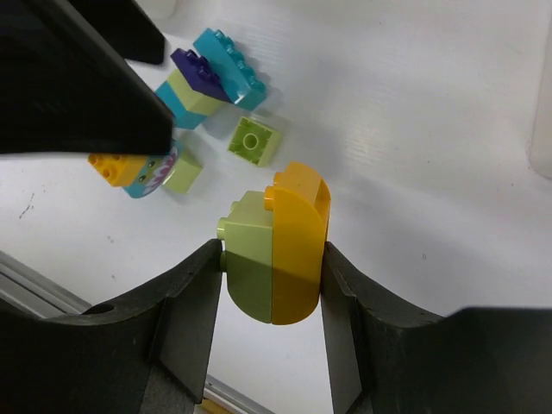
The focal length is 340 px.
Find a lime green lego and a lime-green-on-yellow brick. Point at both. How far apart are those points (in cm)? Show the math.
Lime green lego: pixel (246, 230), depth ≈ 12.6 cm
Lime-green-on-yellow brick: pixel (196, 103), depth ≈ 25.8 cm
Offset across the image ≈ 10.2 cm
Depth offset = 25.8 - 12.6 = 13.2 cm
Straight-line distance = sqrt(offset across the image^2 + depth offset^2) = sqrt(10.2^2 + 13.2^2) = 16.7 cm
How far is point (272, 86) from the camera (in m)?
0.286
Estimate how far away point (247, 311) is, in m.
0.141
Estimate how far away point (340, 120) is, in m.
0.272
